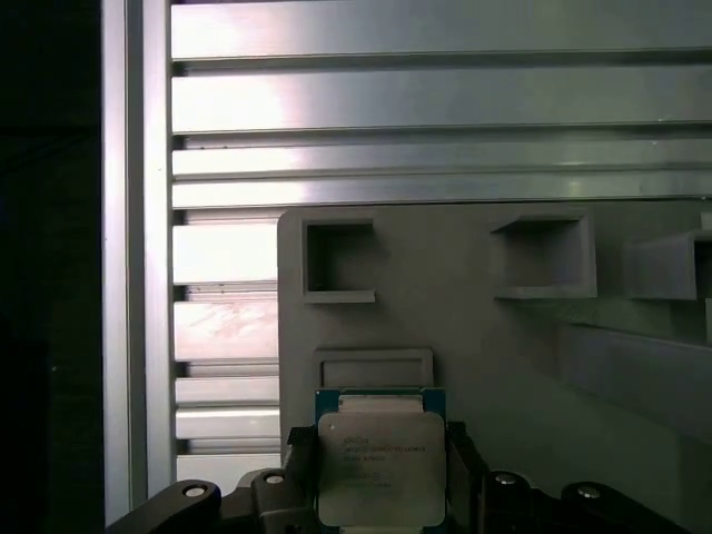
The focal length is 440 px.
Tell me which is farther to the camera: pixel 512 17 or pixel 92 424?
pixel 92 424

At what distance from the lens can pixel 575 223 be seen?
0.19 metres

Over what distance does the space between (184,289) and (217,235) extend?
0.111 ft

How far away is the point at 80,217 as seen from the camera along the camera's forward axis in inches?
41.57

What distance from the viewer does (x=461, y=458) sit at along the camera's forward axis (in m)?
0.13

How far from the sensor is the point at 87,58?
1057 millimetres

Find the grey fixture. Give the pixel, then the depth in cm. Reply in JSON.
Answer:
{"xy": [490, 367], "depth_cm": 22.2}

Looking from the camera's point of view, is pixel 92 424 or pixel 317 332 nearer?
pixel 317 332

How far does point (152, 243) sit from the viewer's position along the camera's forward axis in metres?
0.23

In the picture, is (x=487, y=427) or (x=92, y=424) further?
(x=92, y=424)

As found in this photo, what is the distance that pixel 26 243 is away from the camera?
1.06m

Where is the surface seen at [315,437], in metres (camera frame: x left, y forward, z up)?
(0.013, 0.148, -0.056)

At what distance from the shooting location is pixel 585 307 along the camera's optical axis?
0.22m

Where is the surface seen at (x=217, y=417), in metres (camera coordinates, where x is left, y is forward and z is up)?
(0.071, 0.228, -0.076)

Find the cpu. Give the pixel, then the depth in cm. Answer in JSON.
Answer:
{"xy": [379, 473], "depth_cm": 14.7}

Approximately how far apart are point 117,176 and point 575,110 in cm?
24.5

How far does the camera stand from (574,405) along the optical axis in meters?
0.22

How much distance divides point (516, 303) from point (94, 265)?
1.09 m

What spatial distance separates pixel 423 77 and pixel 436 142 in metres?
0.04
